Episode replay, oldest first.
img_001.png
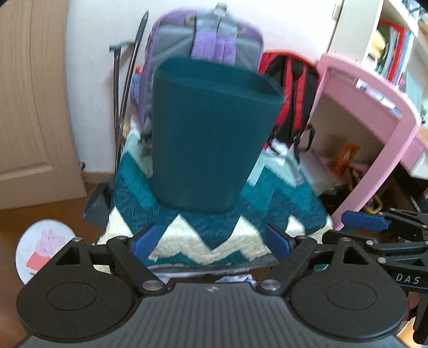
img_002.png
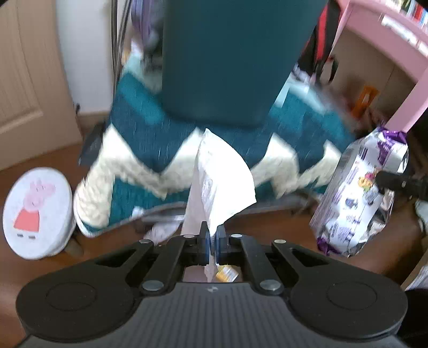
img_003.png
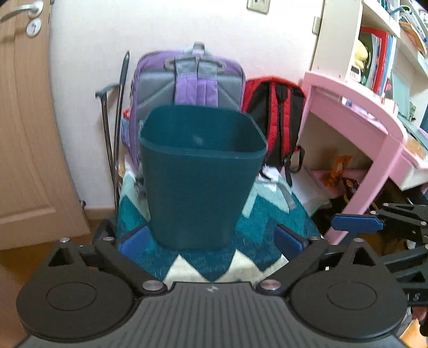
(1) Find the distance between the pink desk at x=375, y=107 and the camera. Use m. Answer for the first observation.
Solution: 0.440 m
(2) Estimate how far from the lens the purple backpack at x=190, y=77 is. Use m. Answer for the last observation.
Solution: 0.438 m
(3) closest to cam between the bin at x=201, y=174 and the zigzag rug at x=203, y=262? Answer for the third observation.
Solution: The bin
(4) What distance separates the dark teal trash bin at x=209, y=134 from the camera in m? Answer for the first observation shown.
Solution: 0.303 m
